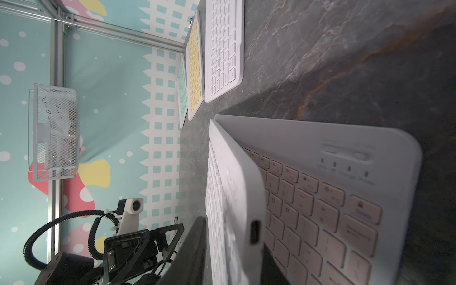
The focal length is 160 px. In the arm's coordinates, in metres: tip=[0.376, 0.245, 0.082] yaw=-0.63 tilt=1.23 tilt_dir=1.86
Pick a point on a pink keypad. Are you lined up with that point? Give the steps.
Pink keypad: pixel (320, 209)
Where the gripper would land, going straight down: (304, 215)
Offset right in the image ≈ 0.014 m
Offset up in the image ≈ 0.006 m
Image right, in the arm's axes = (cos(yaw), sin(yaw)) = (cos(-0.63), sin(-0.63)) = (0.808, -0.589)
Image up, in the arm's axes = (-sin(yaw), cos(yaw)) = (0.589, 0.808)
Move = offset right × image right + offset up × image up = 0.014 × (0.808, -0.589) + 0.006 × (0.589, 0.808) = (0.015, -0.003) m
Goal = tip + move = (0.376, 0.245) + (0.015, -0.003) = (0.391, 0.242) m
Length of the move = √(0.015² + (-0.003)²) = 0.015 m
Lined up (within 0.02 m)? 0.015 < 0.02, so yes
